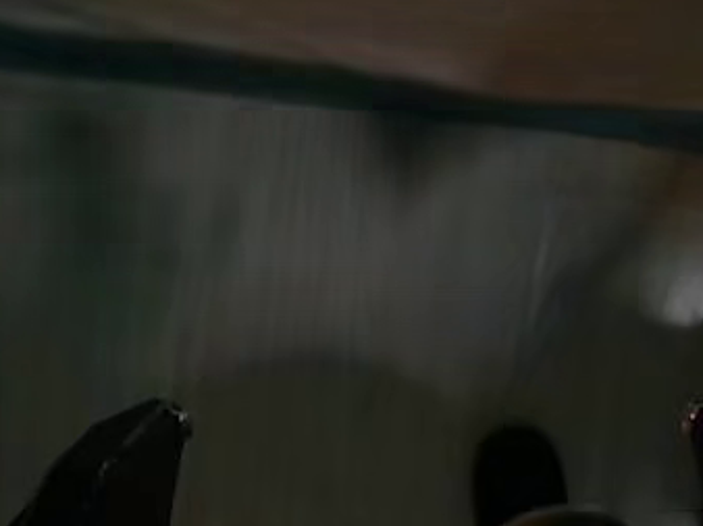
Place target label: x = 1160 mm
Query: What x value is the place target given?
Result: 1160 mm
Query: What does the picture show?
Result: A dark, blurry view of a dull grey surface with a brown area and a dark teal band across the top, and black gripper parts at the bottom.
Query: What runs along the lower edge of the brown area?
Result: A dark teal band.
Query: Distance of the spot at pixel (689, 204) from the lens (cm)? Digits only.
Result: 60.3
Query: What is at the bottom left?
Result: It is a dark, pointed finger that looks like part of the gripper.
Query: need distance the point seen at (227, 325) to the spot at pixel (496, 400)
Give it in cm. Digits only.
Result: 20.9
